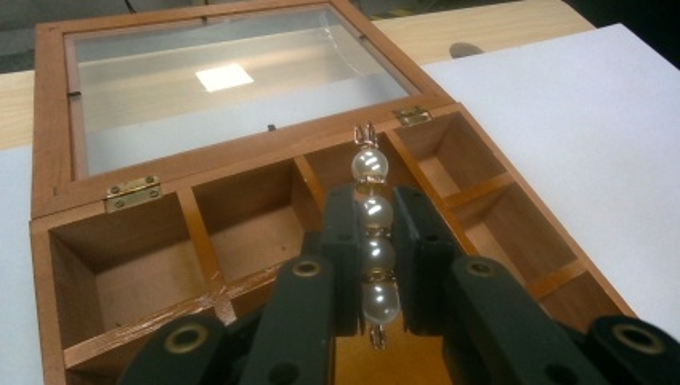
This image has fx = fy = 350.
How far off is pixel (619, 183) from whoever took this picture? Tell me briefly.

Looks like 12.2 inches.

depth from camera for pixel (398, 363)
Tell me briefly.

Roughly 7.9 inches.

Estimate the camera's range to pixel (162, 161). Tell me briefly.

Looks like 7.4 inches.

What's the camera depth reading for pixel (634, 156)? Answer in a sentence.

It's about 13.1 inches away.

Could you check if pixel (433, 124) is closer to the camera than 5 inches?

no

